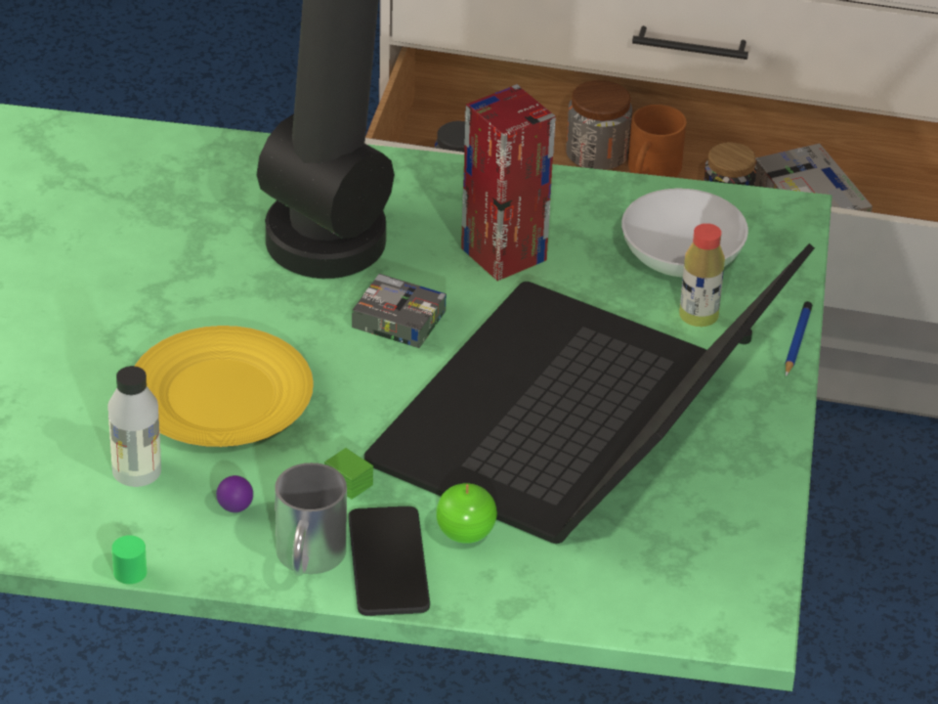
Input: How far does the cylinder at column 129, row 559 sit from the ball at column 234, row 494?
A) 0.6ft
B) 0.3ft
C) 0.9ft
D) 0.5ft
Output: D
Input: Where along the depth axis is the phone at column 388, row 560, counting from the camera?
A) 4.6ft
B) 38.9ft
C) 19.1ft
D) 9.3ft
Output: D
Input: Estimate the camera's range to the pencil at column 798, row 336.
A) 19.6ft
B) 10.2ft
C) 5.4ft
Output: B
Input: Depth reading at point column 692, row 257?
A) 6.7ft
B) 10.2ft
Output: B
Input: how far point column 402, row 672 from the phone at column 388, row 560
A) 5.0ft
B) 8.4ft
C) 2.9ft
Output: C
